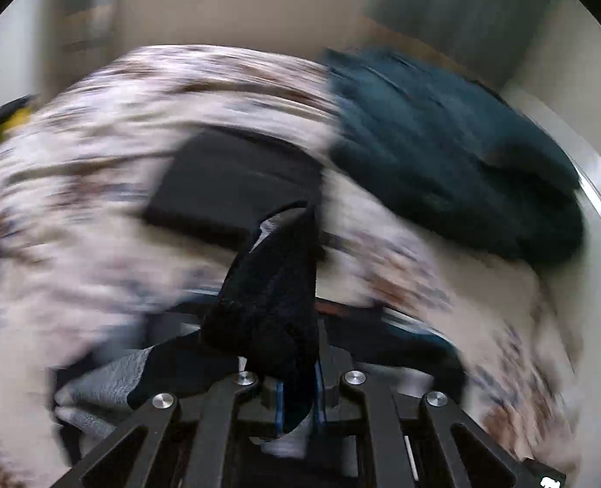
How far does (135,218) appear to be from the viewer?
0.322 m

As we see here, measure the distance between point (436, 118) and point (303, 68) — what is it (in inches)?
24.46

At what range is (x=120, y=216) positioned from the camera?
0.315 metres

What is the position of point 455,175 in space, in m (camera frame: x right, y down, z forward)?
(0.304, -0.139, 0.448)

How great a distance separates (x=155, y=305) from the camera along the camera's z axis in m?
0.267

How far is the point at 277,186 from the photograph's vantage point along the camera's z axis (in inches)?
15.14

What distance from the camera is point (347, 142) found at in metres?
0.565

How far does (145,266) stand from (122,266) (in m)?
0.033

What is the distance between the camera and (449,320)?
39.8 cm

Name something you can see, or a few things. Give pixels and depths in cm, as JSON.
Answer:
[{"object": "folded black garment", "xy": [229, 183], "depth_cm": 36.1}]

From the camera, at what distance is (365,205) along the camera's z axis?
0.495 metres

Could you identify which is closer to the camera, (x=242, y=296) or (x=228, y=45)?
(x=242, y=296)

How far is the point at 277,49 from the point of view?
1155 mm

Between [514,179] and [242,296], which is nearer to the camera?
[242,296]

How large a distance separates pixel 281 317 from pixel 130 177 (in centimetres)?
41.0

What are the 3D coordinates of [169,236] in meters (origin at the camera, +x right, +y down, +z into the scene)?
(-0.174, -0.012, 0.323)

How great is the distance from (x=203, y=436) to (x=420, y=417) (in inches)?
2.49

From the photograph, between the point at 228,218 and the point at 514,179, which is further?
the point at 514,179
